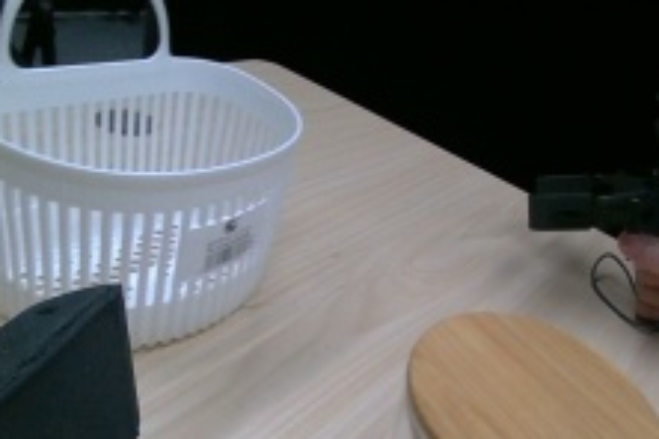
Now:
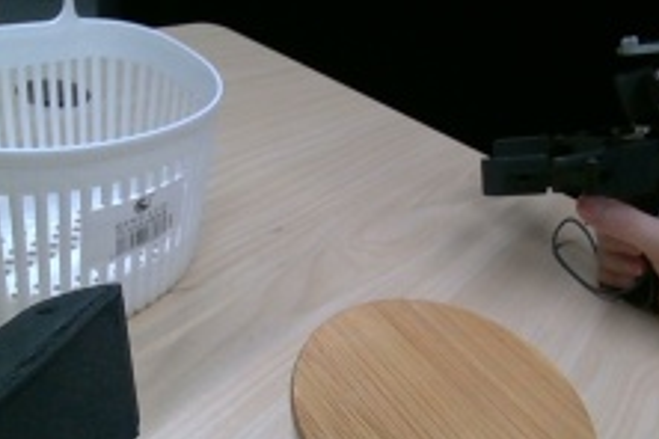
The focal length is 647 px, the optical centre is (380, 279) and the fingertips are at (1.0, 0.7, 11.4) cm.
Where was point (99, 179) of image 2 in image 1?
[198, 202]
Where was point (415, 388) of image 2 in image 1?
[510, 386]
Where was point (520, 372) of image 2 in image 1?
[597, 378]
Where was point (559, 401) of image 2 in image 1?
[631, 404]
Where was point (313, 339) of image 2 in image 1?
[421, 341]
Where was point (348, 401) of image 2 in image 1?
[456, 393]
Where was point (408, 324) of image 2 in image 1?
[497, 333]
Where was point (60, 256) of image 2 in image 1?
[158, 269]
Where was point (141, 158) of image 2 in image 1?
[234, 185]
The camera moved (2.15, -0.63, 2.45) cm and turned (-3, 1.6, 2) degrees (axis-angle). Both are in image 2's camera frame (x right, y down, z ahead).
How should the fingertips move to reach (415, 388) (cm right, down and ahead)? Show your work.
Same point in image 1: (510, 386)
Lens distortion: small
With the camera's turn undone = (510, 386) rotated by (3, -1.6, -2) degrees = (493, 347)
Disparity in x = 493 - 415 = 78 px
Pixels from centre = 493 - 380 = 113 px
Depth = (focal length * move right - pixels from centre * move ahead) / disparity = (647 * 2.15 - 113 * 2.45) / 78 = (1391.05 - 276.85) / 78 = 1114.2 / 78 = 14.3 cm
Right of the camera = (x - centre x) * depth / focal length = (415 - 380) * 14.3 / 647 = 0.8 cm
Down from the camera = (y - centre y) * depth / focal length = (388 - 279) * 14.3 / 647 = 2.4 cm
From the fingertips = (right, down, depth) - fingertips = (0.8, 2.4, 14.3) - (1.0, 0.7, 11.4) = (-0.2, 1.7, 2.9) cm
Would closing now pinch that exact spot? no
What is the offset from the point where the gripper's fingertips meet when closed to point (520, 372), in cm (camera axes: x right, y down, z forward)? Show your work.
Same point in image 1: (597, 378)
Lens distortion: small
With the camera's turn undone = (597, 378) rotated by (3, -1.6, -2) degrees = (578, 336)
Disparity in x = 578 - 520 = 58 px
Pixels from centre = 578 - 380 = 198 px
Depth = (focal length * move right - pixels from centre * move ahead) / disparity = (647 * 2.15 - 198 * 2.45) / 58 = (1391.05 - 485.1) / 58 = 905.95 / 58 = 15.6 cm
Right of the camera = (x - centre x) * depth / focal length = (520 - 380) * 15.6 / 647 = 3.4 cm
Down from the camera = (y - centre y) * depth / focal length = (372 - 279) * 15.6 / 647 = 2.2 cm
From the fingertips = (right, down, depth) - fingertips = (3.4, 2.2, 15.6) - (1.0, 0.7, 11.4) = (2.4, 1.5, 4.2) cm
Would closing now pinch that exact spot? no
